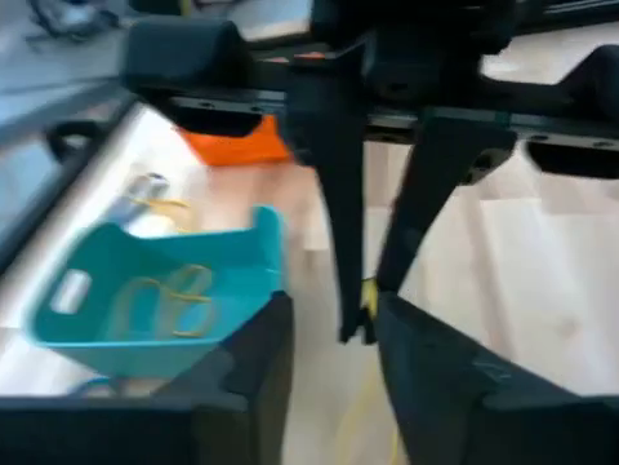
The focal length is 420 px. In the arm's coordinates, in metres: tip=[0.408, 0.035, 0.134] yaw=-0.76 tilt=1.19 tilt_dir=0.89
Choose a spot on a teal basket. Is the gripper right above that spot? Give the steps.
Teal basket: pixel (169, 296)
Spot straight below the gripper: below the picture
Gap right in the picture ≈ -0.134 m
Gap up in the picture ≈ 0.131 m
Picture right, in the arm's axes = (cos(yaw), sin(yaw)) = (cos(-0.76), sin(-0.76)) = (0.725, -0.689)
Picture up, in the arm's axes = (-sin(yaw), cos(yaw)) = (0.689, 0.725)
Move = gap right × picture right + gap up × picture up = -0.134 × (0.725, -0.689) + 0.131 × (0.689, 0.725) = (-0.007, 0.187) m
Target = tip + move = (0.408, 0.035) + (-0.007, 0.187) = (0.401, 0.222) m
Length of the move = √((-0.007)² + 0.187²) = 0.187 m
Lined up (within 0.02 m)? 0.187 ≥ 0.02, so no
